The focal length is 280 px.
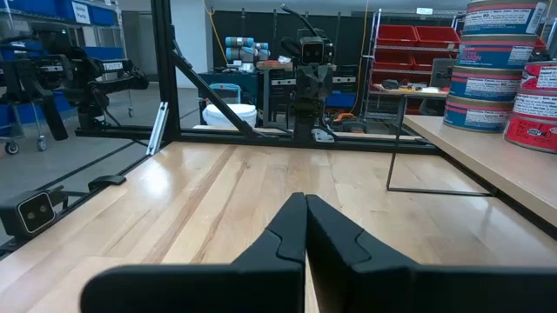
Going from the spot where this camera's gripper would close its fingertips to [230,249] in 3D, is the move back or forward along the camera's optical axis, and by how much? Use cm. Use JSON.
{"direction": "forward", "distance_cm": 25.6}

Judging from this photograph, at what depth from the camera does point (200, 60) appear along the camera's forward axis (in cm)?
453.1

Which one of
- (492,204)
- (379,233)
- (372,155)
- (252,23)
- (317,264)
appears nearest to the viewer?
(317,264)

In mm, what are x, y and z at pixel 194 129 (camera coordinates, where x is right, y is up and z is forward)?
(-252, 85, 831)

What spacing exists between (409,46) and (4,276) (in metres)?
4.247

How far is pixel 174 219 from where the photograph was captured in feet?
1.385

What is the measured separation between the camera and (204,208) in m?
0.458

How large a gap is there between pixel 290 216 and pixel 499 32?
0.419 meters

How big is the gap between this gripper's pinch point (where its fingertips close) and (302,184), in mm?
445

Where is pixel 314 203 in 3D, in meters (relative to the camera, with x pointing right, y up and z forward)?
(0.012, -0.015, 0.097)

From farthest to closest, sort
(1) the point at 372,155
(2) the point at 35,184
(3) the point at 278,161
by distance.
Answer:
(2) the point at 35,184
(1) the point at 372,155
(3) the point at 278,161

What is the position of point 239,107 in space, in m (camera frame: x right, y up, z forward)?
(-0.354, 0.455, 2.498)

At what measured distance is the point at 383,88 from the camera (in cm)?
327.4

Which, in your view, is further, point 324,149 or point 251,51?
point 251,51

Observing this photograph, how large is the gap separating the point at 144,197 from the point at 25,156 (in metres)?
3.633

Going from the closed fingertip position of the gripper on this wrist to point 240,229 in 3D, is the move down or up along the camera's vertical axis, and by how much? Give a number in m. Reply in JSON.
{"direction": "down", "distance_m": 0.084}

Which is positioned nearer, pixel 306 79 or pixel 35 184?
pixel 306 79

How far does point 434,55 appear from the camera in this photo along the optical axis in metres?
3.697

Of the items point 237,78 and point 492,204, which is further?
point 237,78

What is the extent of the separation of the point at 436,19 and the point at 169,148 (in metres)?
4.287

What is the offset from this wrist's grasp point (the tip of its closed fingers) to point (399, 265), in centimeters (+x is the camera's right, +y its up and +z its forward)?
(1.4, -0.3, -5.3)

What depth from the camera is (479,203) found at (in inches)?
19.82

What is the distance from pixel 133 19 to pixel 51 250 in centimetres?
540.3

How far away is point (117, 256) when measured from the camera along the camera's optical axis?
0.343 m

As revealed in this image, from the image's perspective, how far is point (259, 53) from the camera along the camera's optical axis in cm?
324.8

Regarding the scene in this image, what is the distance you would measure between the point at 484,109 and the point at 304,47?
1.111ft

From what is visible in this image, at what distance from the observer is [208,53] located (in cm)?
448.9
